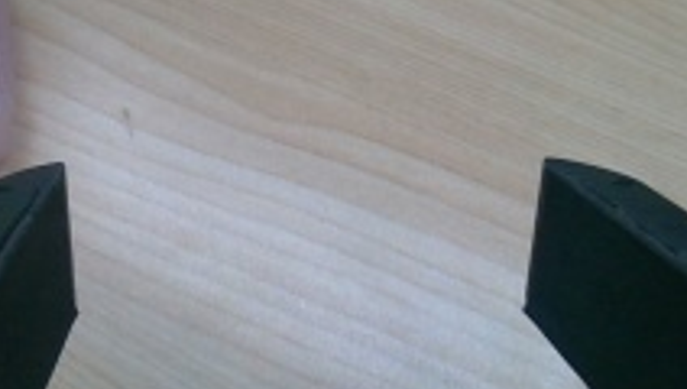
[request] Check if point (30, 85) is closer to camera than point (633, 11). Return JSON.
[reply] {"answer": true}
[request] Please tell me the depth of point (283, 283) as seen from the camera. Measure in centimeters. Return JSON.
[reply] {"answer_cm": 17.1}
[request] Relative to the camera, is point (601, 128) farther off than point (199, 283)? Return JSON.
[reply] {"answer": true}
